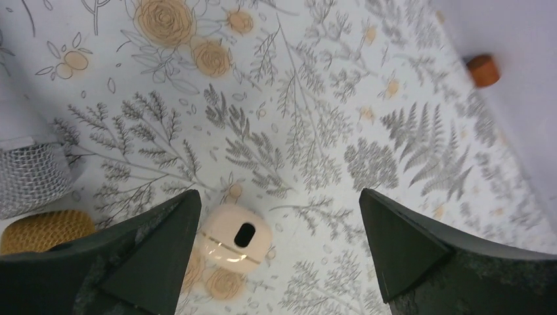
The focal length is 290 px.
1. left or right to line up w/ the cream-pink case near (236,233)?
left
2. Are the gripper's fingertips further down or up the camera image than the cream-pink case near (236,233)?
up
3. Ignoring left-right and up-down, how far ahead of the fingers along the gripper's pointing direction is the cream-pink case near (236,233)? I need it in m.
0.010 m
